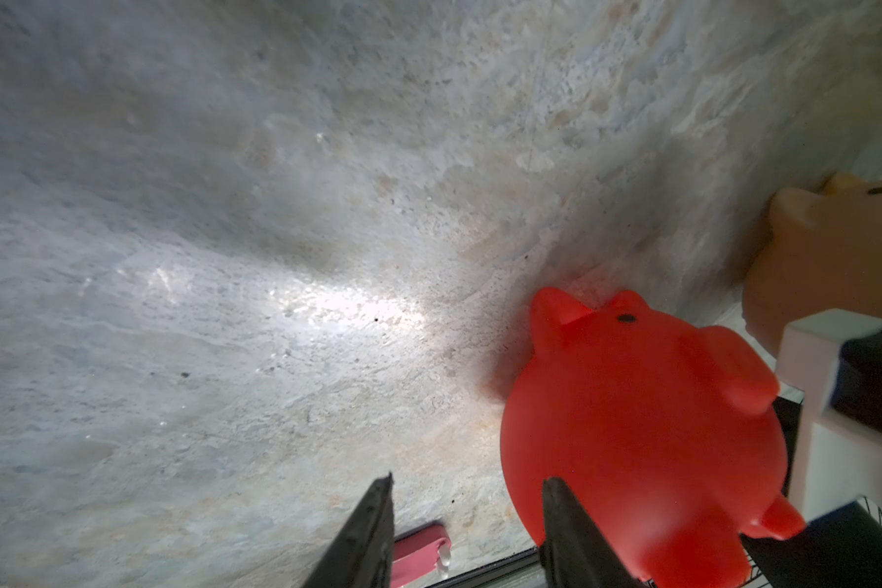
**Question:** If detections are sorted by top-left-origin y in descending order, which comes first, the peach-pink piggy bank at [851, 256] or the red pig at [645, 435]?
[A] the red pig
[B] the peach-pink piggy bank
**Answer:** A

**Question:** To bring the red pig at [645, 435] horizontally closer to the peach-pink piggy bank at [851, 256], is moving it leftward in the image the wrong way?
[A] yes
[B] no
**Answer:** A

**Question:** In a nearest-first ordering of the red pig at [645, 435] and the peach-pink piggy bank at [851, 256] by distance from the camera, would placing the peach-pink piggy bank at [851, 256] second be correct or wrong?
[A] correct
[B] wrong
**Answer:** A

**Question:** Would a gripper entering from the left border of the photo reach the peach-pink piggy bank at [851, 256] sooner than one entering from the right border?
[A] yes
[B] no
**Answer:** B

**Question:** A time-of-flight sensor at the camera times light round trips. Which gives the shorter round trip: the red pig at [645, 435] or the peach-pink piggy bank at [851, 256]?
[A] the red pig
[B] the peach-pink piggy bank
**Answer:** A

**Question:** Would turning the camera right reduce the error in centring the red pig at [645, 435]?
[A] yes
[B] no
**Answer:** A

